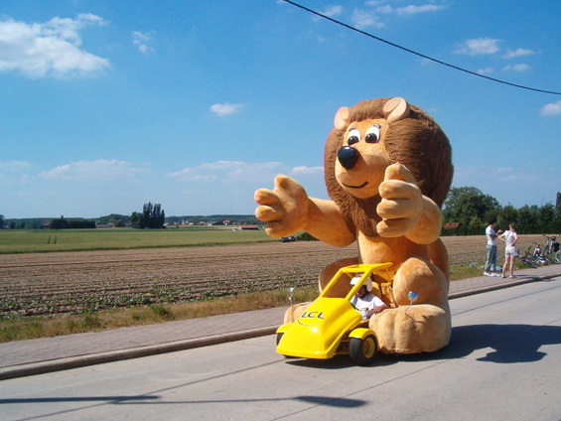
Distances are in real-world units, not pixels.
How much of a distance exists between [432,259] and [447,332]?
4.89ft

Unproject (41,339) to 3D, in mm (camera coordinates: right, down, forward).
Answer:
(-4239, 2278, 9841)

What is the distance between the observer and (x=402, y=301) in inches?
312

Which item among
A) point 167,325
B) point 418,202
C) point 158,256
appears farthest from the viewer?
point 158,256

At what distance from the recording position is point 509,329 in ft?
32.9

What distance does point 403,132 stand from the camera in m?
8.16

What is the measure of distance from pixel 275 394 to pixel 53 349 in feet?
14.7

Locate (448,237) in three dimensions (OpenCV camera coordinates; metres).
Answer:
(23.22, 3.78, 76.59)

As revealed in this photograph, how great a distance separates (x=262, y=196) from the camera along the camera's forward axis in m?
8.11

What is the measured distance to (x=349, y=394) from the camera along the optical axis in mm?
6079

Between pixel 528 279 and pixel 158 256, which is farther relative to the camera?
pixel 158 256

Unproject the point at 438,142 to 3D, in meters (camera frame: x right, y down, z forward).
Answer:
(2.43, -1.04, 8.49)

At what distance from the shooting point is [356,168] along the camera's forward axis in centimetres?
782

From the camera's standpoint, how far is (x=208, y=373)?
745cm

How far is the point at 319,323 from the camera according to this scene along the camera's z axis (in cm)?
722

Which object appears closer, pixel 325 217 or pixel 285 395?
pixel 285 395

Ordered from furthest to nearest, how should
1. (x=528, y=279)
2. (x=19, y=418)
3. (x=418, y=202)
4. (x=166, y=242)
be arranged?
(x=166, y=242)
(x=528, y=279)
(x=418, y=202)
(x=19, y=418)

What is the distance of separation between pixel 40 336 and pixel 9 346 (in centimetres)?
86

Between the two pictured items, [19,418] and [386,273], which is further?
[386,273]

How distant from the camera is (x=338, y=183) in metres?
8.95

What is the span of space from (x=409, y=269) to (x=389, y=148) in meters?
1.79

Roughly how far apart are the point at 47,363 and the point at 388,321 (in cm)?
487

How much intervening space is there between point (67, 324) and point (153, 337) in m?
2.07
